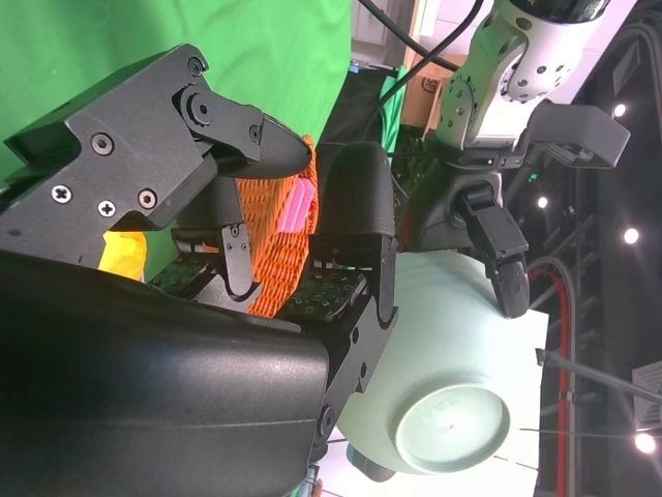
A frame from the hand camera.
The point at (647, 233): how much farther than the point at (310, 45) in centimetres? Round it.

About 317 cm further away.

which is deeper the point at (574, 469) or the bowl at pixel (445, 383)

The point at (574, 469) is more distant.

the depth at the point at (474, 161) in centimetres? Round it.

30 cm, roughly.

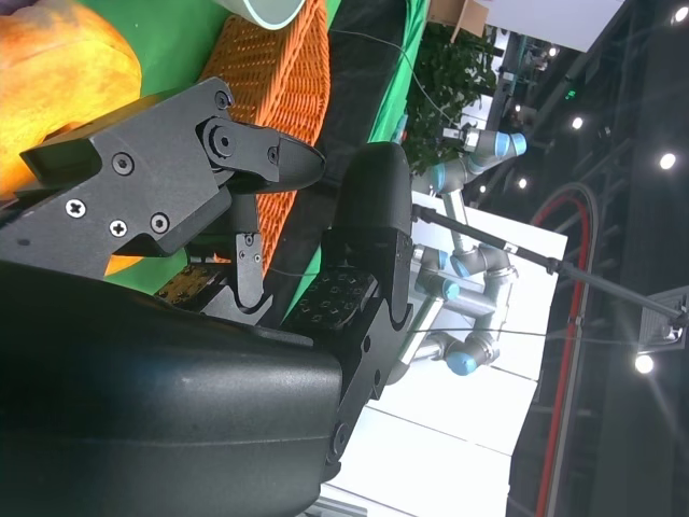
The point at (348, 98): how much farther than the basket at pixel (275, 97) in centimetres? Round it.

About 73 cm further away.

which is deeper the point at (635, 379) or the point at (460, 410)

The point at (635, 379) is more distant.

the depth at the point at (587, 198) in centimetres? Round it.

514 cm, roughly.

